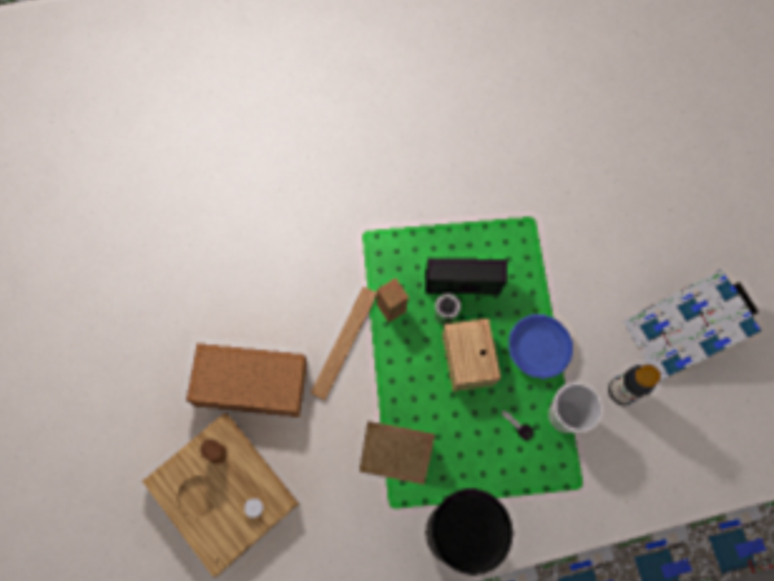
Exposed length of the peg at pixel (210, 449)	2.1 in
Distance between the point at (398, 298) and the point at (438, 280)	2.7 in
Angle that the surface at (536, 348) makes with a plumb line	89 degrees
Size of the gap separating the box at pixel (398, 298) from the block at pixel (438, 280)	1.6 in
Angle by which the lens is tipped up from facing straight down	18 degrees
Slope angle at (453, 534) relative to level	0 degrees
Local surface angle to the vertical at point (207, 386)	90 degrees
